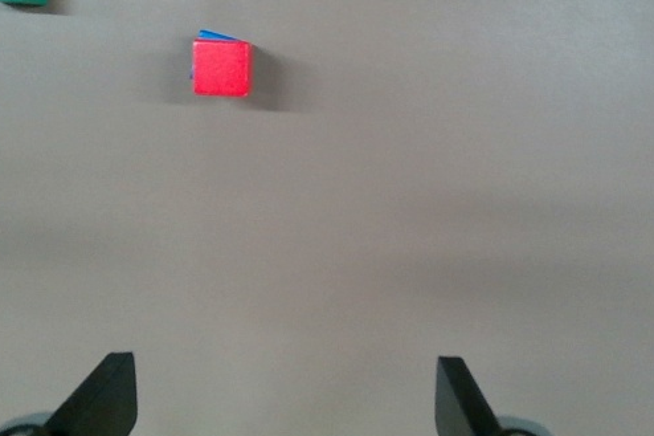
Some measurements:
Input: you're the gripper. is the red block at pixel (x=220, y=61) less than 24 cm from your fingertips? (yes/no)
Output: no
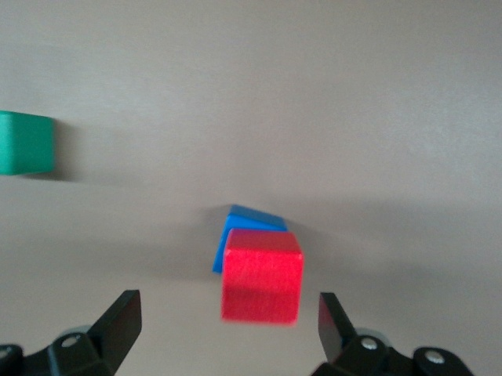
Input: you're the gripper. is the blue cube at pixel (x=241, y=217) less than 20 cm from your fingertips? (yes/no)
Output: yes
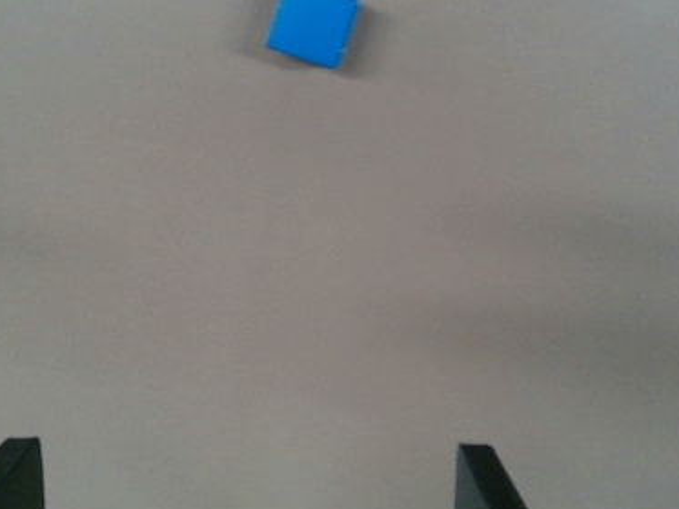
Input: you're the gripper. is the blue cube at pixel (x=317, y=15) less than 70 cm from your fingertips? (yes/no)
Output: yes
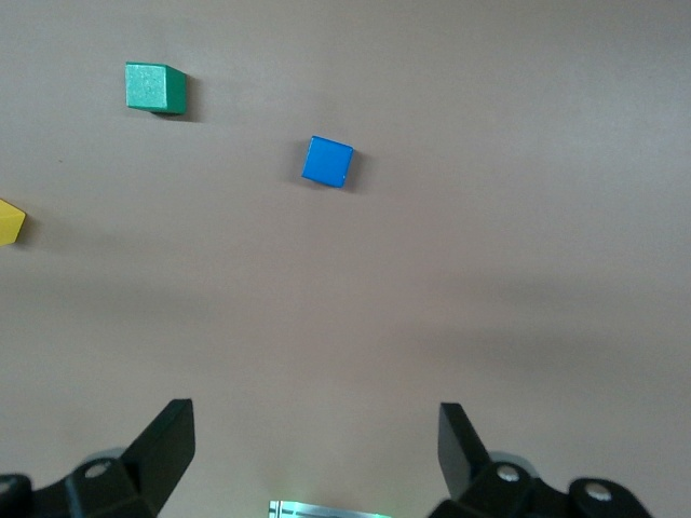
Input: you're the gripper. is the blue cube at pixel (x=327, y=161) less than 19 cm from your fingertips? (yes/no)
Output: no
